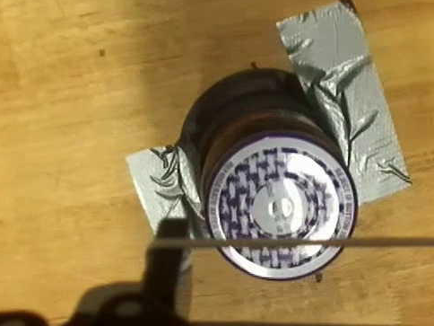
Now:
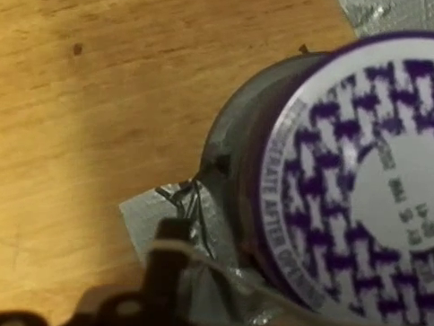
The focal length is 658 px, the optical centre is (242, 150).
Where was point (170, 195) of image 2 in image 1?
[159, 153]
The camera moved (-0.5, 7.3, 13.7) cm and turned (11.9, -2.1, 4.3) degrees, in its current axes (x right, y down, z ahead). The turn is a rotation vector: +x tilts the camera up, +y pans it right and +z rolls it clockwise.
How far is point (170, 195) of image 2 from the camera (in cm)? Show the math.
Same point in image 1: (159, 153)
Lens distortion: small
Without the rotation = (159, 153) rotated by (-11.9, 2.1, -4.3) degrees = (187, 297)
Shift in y = 297 − 195 = 102 px
Pixels from centre = 297 − 150 = 147 px
Depth = (focal length × move down − pixels from centre × move ahead) ÷ shift = (658 × 7.3 − 147 × 13.7) ÷ 102 = (4803.4 − 2013.9) ÷ 102 = 2789.5 ÷ 102 = 27.3 cm
